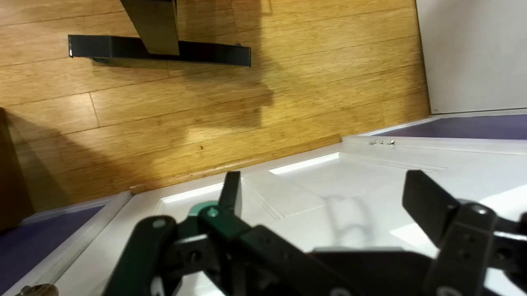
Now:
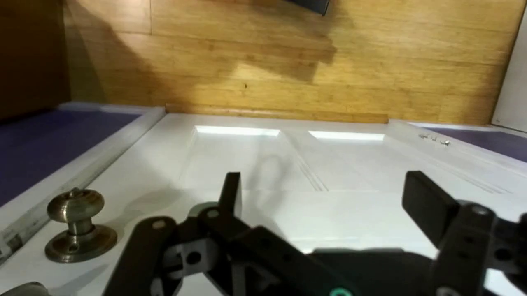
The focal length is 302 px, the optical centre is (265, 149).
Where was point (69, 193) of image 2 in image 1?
[20, 292]
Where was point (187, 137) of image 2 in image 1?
[153, 211]
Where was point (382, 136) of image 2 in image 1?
[337, 154]
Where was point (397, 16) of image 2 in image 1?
[316, 49]
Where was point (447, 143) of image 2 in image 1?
[392, 142]
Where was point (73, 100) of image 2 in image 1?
[36, 212]
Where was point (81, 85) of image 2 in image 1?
[41, 194]
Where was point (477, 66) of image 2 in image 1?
[399, 70]
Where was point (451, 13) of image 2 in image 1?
[359, 35]
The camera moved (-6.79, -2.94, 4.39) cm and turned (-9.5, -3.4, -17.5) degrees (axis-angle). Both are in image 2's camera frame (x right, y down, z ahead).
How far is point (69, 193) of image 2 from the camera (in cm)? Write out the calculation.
Same point in image 1: (20, 292)
Lens distortion: small
Corrected for the turn = (20, 292) rotated by (9.5, 3.4, 17.5) degrees = (36, 161)
Shift in x = 36 − 69 = -33 px
Pixels from centre = 36 − 265 = -229 px
Depth = (focal length × move right − pixels from centre × move ahead) ÷ shift = (302 × (-6.79) − (-229) × 4.39) ÷ (-33) = (-2050.58 − (-1005.31)) ÷ (-33) = -1045.27 ÷ (-33) = 31.7 cm
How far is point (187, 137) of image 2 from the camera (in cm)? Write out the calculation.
Same point in image 1: (153, 211)
Lens distortion: small
Corrected for the turn = (153, 211) rotated by (9.5, 3.4, 17.5) degrees = (168, 128)
Shift in x = 168 − 187 = -19 px
Pixels from centre = 168 − 265 = -97 px
Depth = (focal length × move right − pixels from centre × move ahead) ÷ shift = (302 × (-6.79) − (-97) × 4.39) ÷ (-19) = (-2050.58 − (-425.83)) ÷ (-19) = -1624.75 ÷ (-19) = 85.5 cm
